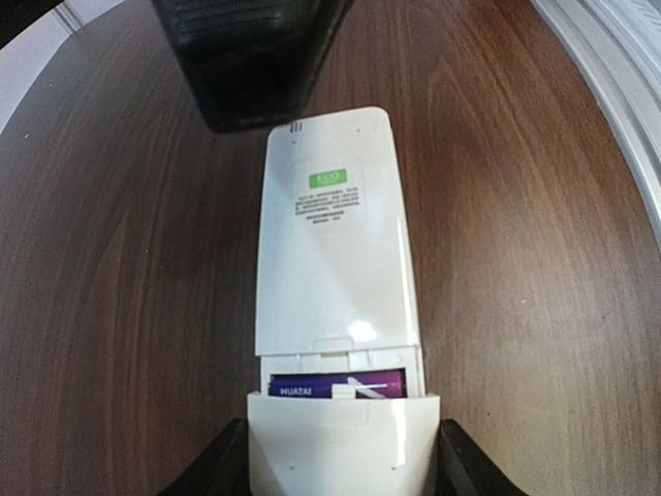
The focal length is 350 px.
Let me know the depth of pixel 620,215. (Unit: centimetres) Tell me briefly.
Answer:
I'd say 11.6 centimetres.
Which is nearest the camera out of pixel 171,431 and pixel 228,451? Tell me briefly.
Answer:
Pixel 228,451 is closer to the camera.
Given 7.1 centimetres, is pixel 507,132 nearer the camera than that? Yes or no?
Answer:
No.
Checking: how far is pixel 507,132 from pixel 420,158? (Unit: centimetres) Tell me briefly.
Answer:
The distance is about 4.5 centimetres.
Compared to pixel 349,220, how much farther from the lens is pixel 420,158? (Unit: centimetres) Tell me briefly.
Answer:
Depth difference is 2.7 centimetres.
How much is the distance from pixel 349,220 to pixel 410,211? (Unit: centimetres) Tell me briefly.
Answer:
The distance is about 3.2 centimetres.
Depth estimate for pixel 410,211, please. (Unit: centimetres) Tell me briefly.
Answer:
Looks like 13.8 centimetres.
